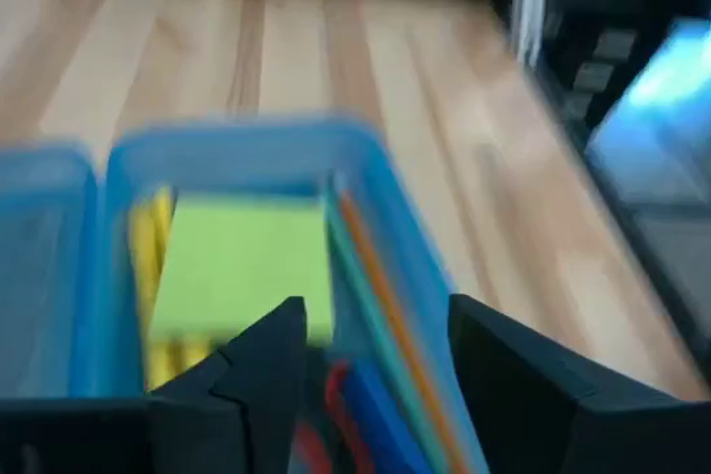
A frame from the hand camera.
nearer to end effector the thin pencils @ [365, 285] vs the red-handled scissors @ [332, 387]:
The red-handled scissors
